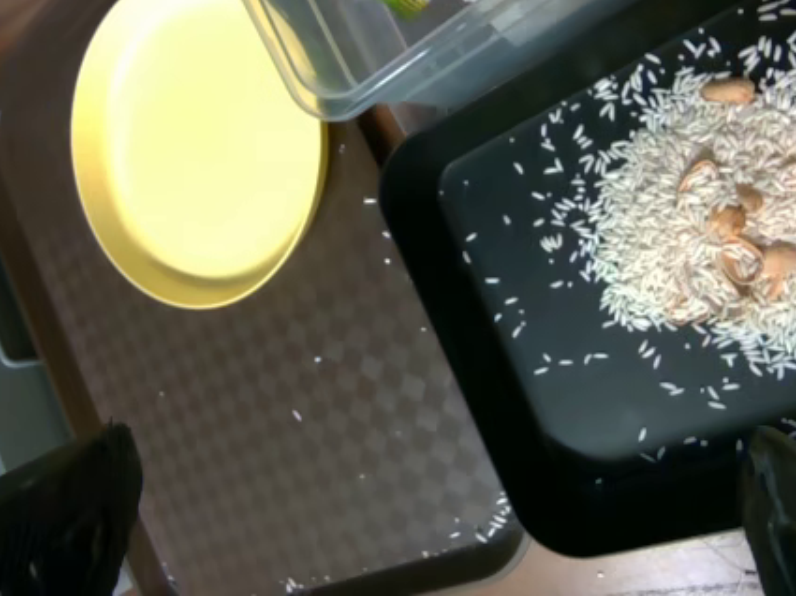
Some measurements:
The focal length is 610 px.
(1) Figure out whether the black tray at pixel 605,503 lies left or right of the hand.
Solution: Hmm, right.
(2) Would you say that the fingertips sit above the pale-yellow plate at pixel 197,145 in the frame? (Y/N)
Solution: N.
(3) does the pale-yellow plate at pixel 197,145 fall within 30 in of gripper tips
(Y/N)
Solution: Y
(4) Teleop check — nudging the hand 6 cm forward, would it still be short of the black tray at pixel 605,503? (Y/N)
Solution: Y
